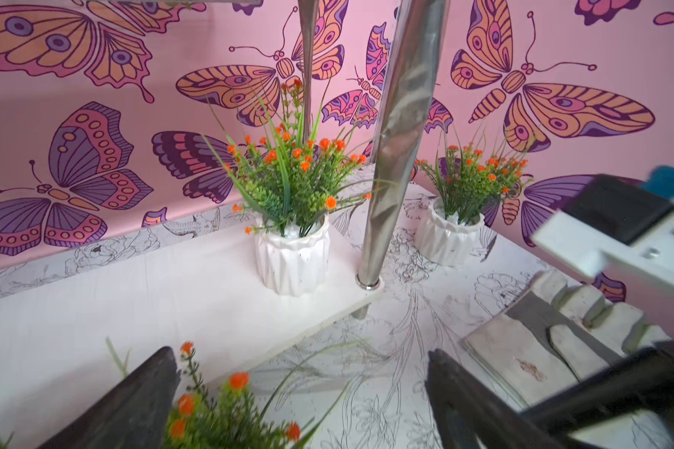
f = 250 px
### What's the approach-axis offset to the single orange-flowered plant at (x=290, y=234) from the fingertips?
17.0 centimetres

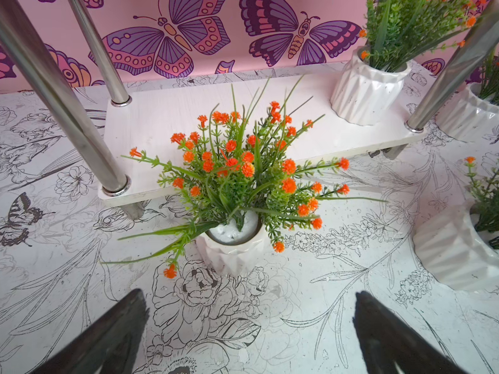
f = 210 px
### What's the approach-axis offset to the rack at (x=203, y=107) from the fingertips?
30.1 centimetres

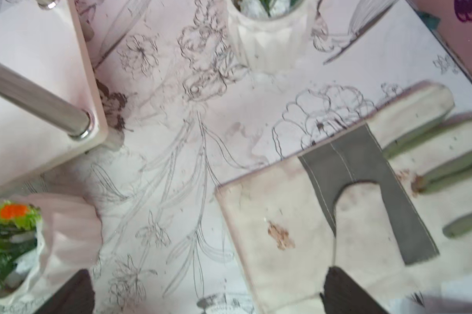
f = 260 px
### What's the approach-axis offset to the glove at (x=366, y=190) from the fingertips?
13.2 centimetres

